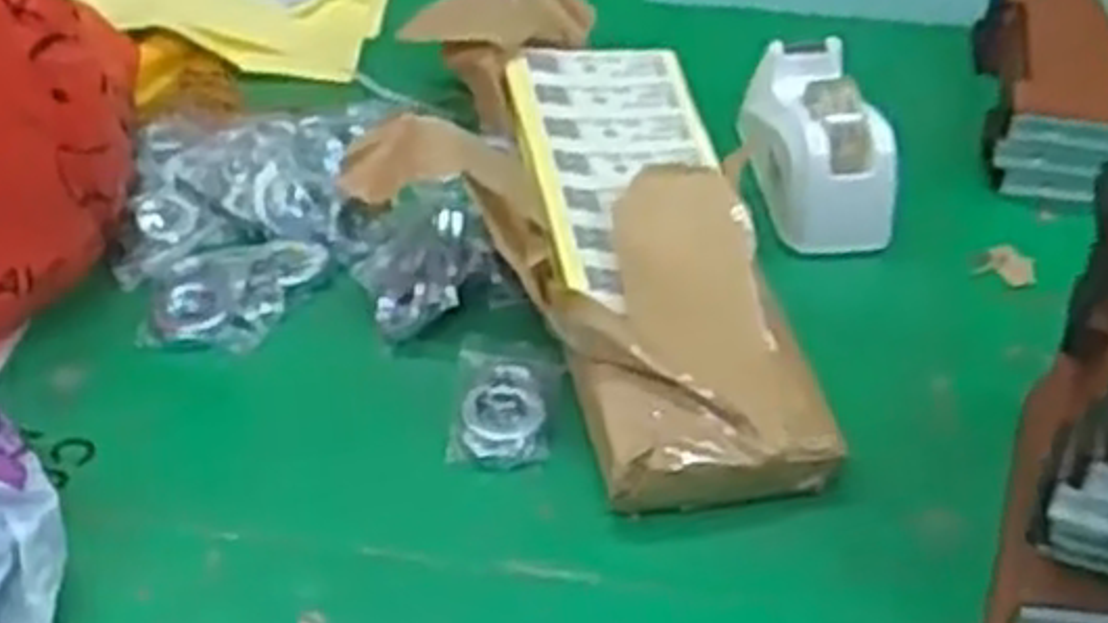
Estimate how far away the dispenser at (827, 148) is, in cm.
73.8
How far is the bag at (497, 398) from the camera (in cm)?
63.9
